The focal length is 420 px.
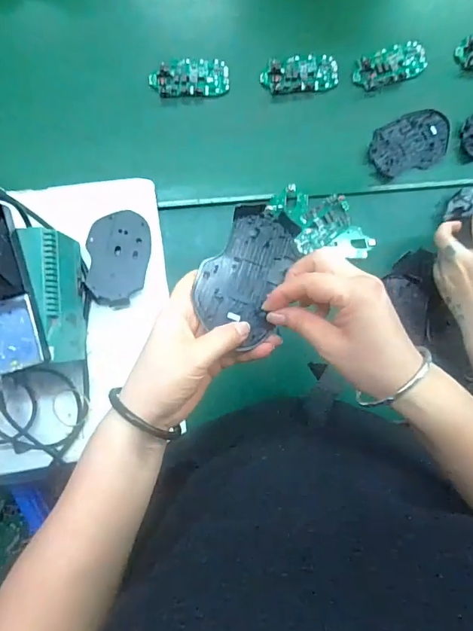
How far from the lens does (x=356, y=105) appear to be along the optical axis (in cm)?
55.2

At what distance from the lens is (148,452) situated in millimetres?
311

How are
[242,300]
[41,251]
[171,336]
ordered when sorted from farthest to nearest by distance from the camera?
1. [41,251]
2. [242,300]
3. [171,336]

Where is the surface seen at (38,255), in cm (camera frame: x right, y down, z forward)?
(-20.1, -6.1, 42.7)

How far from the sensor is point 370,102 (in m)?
0.552

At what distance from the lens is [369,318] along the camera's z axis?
27.5 centimetres

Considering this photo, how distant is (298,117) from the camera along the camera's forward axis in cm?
55.1

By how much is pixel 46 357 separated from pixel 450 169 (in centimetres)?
54.4

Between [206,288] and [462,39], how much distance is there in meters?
0.524

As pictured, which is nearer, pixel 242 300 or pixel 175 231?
pixel 242 300

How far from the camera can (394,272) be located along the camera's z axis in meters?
0.537

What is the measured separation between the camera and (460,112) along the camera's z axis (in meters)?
0.558

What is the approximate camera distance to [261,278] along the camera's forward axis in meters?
0.346

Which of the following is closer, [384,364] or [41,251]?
[384,364]

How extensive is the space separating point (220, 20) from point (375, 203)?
31.1cm

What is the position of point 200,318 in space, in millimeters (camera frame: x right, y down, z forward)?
(-28, 2, 330)

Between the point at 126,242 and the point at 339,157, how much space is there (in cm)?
29.8

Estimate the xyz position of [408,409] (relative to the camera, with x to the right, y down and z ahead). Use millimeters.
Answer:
(118, 64, 288)

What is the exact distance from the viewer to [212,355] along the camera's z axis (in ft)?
0.987

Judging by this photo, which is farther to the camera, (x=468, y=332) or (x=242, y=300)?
(x=468, y=332)

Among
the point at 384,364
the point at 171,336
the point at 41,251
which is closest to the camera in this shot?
the point at 384,364

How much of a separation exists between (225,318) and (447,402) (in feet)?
0.567

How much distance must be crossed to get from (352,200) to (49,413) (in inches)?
18.64
